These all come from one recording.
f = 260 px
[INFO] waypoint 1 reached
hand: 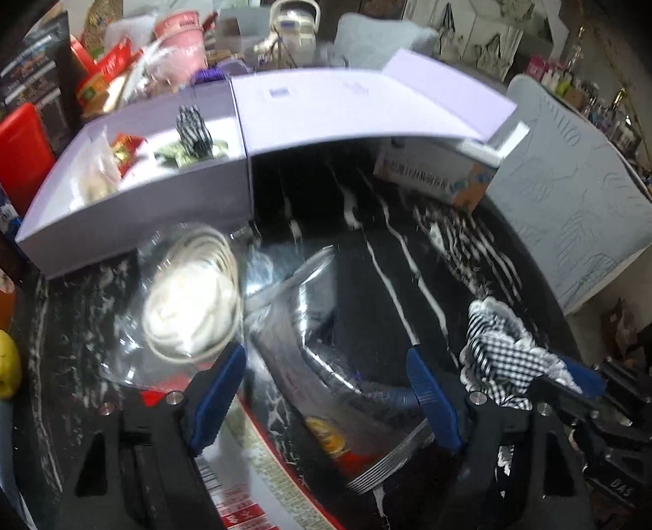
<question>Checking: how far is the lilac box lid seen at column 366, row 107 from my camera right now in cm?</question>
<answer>Looks like 19.6 cm.</answer>
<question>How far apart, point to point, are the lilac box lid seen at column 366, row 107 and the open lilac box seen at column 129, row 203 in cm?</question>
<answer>I get 20.6 cm.</answer>
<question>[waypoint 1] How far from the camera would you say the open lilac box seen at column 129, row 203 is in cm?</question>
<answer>About 13.3 cm from the camera.</answer>
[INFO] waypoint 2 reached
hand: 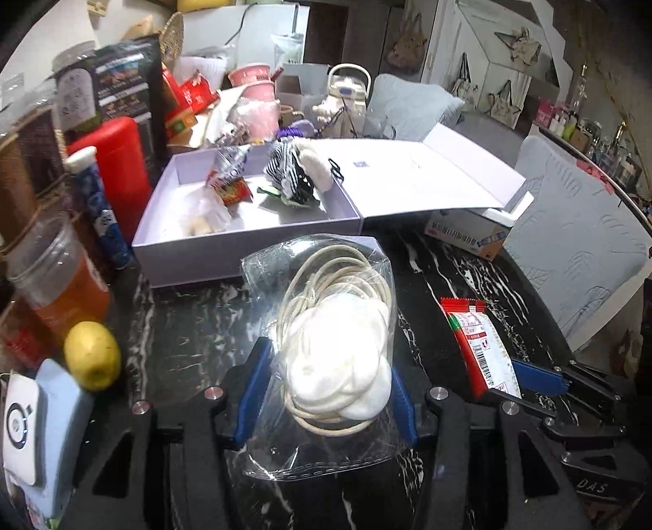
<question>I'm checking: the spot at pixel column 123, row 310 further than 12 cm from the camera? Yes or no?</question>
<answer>Yes.</answer>
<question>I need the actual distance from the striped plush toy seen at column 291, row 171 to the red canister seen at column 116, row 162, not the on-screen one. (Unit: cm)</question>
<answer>Estimated: 20.4 cm.</answer>
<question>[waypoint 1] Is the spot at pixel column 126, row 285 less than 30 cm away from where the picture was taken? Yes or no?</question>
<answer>Yes.</answer>
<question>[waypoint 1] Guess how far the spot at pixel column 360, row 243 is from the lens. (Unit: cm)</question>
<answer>19.7 cm from the camera.</answer>
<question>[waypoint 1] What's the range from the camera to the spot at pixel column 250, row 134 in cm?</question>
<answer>Roughly 16.2 cm.</answer>
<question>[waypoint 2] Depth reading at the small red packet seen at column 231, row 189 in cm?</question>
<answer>Estimated at 31.6 cm.</answer>
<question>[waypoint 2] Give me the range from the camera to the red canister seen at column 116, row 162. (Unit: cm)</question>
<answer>19.0 cm.</answer>
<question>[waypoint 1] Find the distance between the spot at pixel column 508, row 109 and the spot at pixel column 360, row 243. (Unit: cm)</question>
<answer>~21.3 cm</answer>
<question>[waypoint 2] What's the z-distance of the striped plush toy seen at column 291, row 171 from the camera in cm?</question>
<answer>27.4 cm, roughly.</answer>
